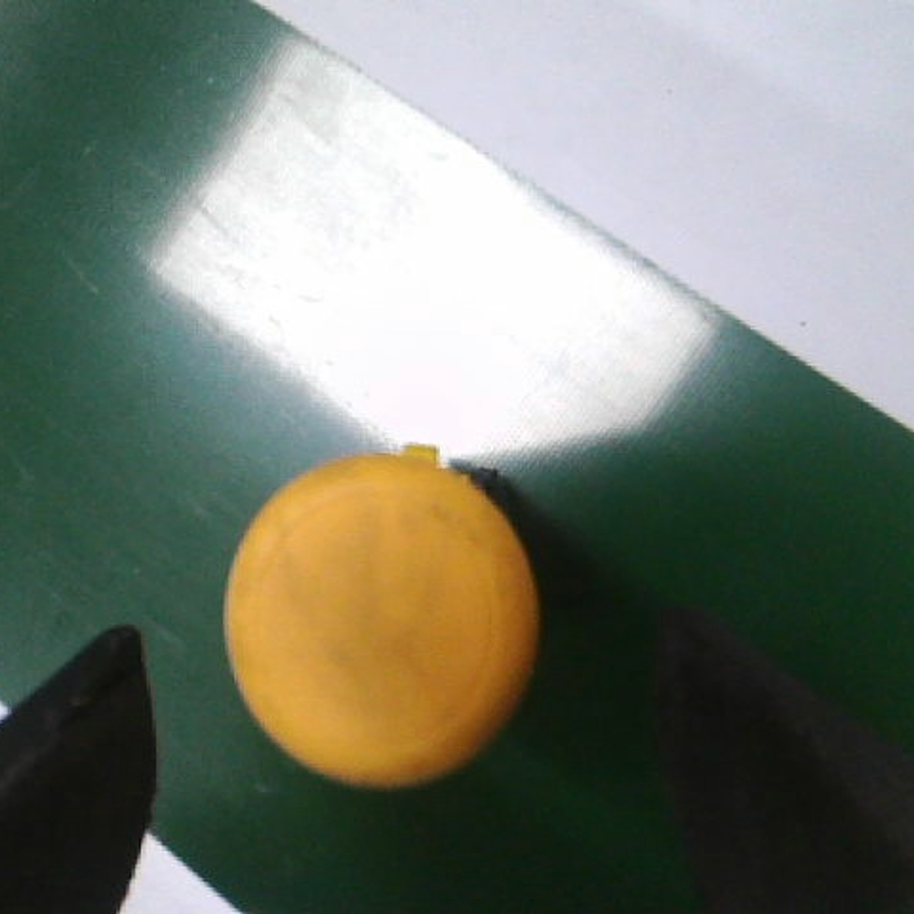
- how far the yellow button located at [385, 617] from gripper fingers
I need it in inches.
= 0.4
